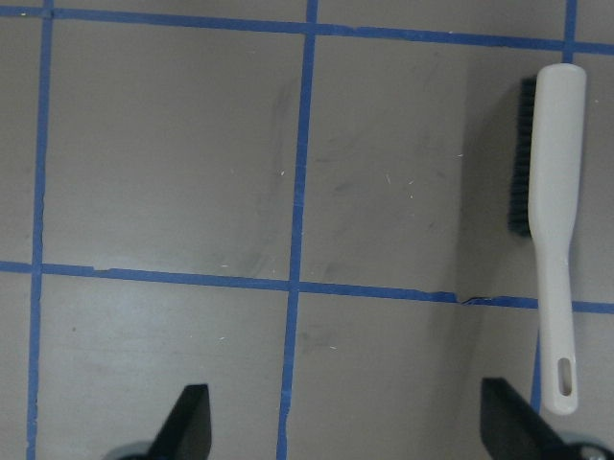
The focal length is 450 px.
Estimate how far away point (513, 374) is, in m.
0.42
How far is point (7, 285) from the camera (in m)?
0.42
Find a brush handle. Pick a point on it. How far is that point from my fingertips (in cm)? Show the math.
Where the fingertips would meet: at (342, 392), depth ≈ 16.0 cm
Brush handle: at (561, 81), depth ≈ 35.5 cm
Forward = object depth − fingertip depth = 35.5 − 16.0 = 19.5 cm
Right of the fingertips ≈ 19.1 cm
Down from the fingertips ≈ -17.8 cm
Total distance = √(forward² + right² + down²) = √(19.5² + 19.1² + (-17.8)²) = 32.6 cm
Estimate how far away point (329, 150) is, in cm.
41.2
